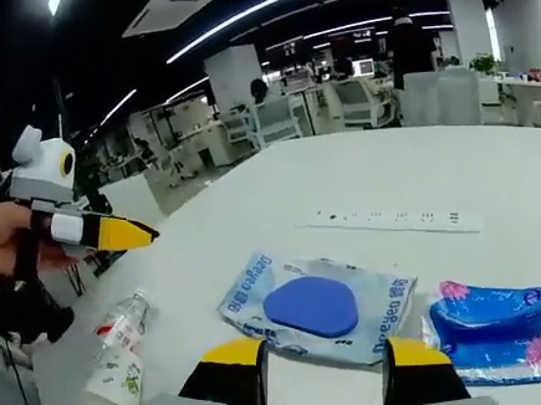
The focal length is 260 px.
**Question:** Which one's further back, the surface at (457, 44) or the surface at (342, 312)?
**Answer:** surface at (457, 44)

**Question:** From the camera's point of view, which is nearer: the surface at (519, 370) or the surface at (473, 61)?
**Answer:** surface at (519, 370)

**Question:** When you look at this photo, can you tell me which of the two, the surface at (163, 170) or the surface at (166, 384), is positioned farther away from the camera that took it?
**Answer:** surface at (163, 170)

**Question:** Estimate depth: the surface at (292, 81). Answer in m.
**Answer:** 3.4

